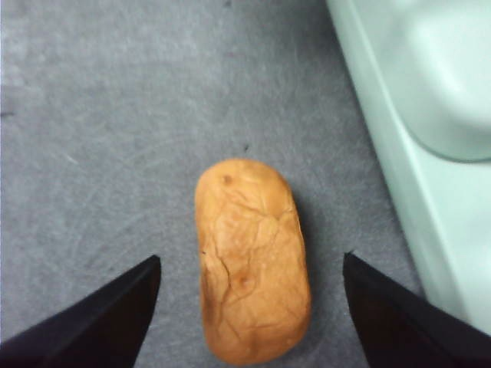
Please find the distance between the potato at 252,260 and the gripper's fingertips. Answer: Something like 21 millimeters.
